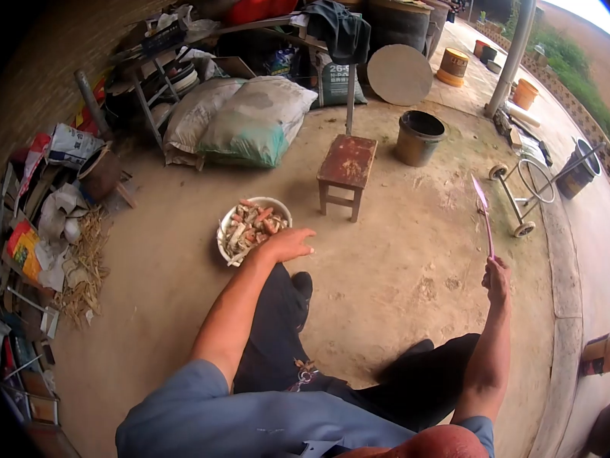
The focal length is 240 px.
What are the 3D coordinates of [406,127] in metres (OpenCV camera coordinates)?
(0.530, -0.540, 1.078)

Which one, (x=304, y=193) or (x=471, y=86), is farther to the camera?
(x=471, y=86)

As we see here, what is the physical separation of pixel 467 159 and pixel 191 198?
1.831 meters

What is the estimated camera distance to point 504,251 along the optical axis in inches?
36.44

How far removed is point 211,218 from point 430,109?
1.784 meters

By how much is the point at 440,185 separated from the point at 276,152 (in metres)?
0.928

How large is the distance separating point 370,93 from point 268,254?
1.676 meters

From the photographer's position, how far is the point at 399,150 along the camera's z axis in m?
1.226

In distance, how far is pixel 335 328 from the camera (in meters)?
0.885

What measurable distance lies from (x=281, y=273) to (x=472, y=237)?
105.0cm

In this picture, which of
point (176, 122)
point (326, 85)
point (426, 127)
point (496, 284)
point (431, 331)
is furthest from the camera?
point (326, 85)

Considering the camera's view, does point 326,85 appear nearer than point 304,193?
No

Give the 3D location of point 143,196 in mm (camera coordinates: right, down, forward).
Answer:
(-1160, -229, 1379)

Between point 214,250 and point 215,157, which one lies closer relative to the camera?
point 214,250

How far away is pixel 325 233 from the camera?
42.83 inches

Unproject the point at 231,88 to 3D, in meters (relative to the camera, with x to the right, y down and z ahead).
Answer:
(-0.529, -0.975, 1.373)

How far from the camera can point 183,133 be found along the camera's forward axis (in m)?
1.251

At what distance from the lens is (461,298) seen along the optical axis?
0.880m

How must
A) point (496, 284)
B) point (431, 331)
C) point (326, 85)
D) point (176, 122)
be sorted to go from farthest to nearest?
point (326, 85) > point (176, 122) > point (431, 331) > point (496, 284)

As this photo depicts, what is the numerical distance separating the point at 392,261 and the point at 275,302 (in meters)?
0.688

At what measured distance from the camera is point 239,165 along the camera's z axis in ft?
4.484

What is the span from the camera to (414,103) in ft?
5.187

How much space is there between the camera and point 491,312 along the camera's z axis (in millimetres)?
388
